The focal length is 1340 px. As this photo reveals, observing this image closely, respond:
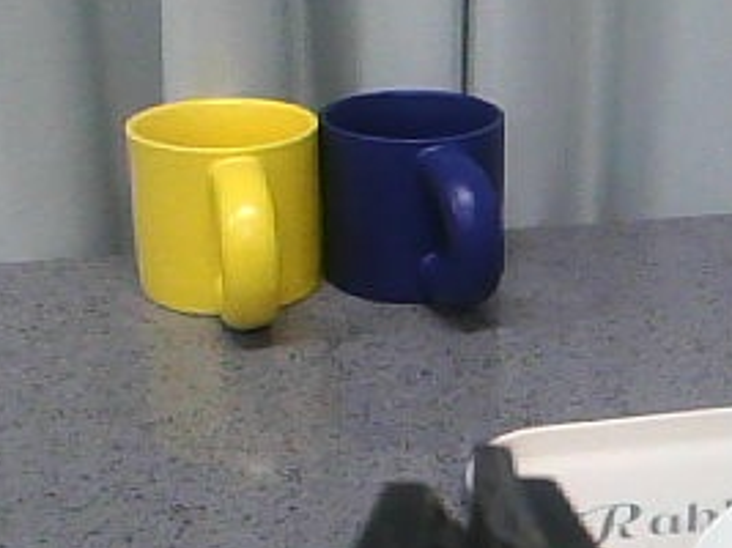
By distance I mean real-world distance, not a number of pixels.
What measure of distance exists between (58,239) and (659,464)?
13.80 inches

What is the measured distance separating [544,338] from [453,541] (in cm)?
48.8

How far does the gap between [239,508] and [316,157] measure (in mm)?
206

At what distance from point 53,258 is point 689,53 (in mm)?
346

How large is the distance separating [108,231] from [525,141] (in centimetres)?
22.3

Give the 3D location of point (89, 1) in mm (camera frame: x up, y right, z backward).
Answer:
(135, -137, -679)

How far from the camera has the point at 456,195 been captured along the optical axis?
0.578m

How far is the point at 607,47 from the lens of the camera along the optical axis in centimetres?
70.1

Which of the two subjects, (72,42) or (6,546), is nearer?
(6,546)

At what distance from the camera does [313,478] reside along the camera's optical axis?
0.489 meters

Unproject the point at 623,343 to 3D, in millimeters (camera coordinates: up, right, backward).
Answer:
(-31, 113, -583)

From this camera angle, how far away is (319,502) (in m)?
0.474

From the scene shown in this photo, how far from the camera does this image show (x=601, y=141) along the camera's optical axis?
0.718 m

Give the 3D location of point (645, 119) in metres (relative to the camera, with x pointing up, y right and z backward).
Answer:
(0.083, 0.150, -0.713)

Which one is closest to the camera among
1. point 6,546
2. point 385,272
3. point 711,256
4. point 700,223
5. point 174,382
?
point 6,546

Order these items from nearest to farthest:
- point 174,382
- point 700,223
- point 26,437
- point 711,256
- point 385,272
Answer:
point 26,437
point 174,382
point 385,272
point 711,256
point 700,223

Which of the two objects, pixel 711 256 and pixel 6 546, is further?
pixel 711 256

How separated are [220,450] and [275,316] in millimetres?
121

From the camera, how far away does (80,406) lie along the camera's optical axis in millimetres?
547

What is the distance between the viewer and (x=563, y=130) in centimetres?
71.2

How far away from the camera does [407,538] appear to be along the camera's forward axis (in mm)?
106

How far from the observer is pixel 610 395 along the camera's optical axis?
21.19 inches

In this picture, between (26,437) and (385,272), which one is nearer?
(26,437)
